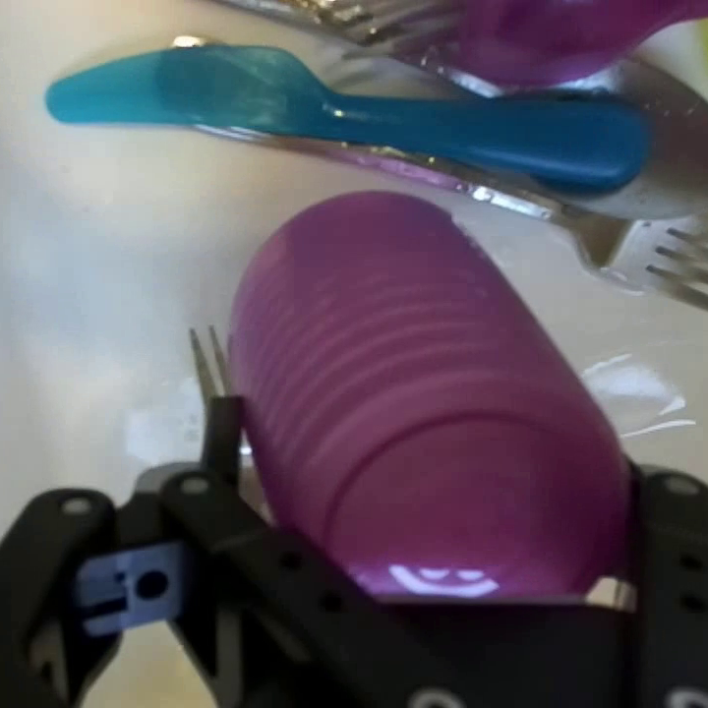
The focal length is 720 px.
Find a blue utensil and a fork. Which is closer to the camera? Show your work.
Blue utensil: at (222, 87), depth ≈ 19.8 cm
Fork: at (690, 259), depth ≈ 22.5 cm
Comparison: 19.8 < 22.5
Closer: blue utensil
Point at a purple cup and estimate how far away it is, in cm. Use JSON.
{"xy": [437, 450], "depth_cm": 11.6}
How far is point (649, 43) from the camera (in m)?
0.200
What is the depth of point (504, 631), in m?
0.090
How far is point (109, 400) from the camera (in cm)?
24.4
